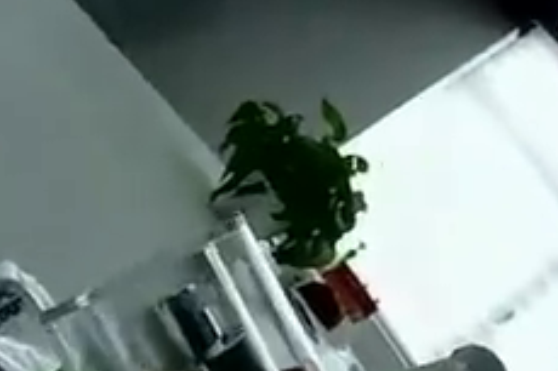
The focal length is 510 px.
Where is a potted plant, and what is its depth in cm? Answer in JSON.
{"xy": [294, 170], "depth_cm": 100.0}
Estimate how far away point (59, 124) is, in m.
0.484
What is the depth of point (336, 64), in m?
2.766
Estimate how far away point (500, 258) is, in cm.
237.2
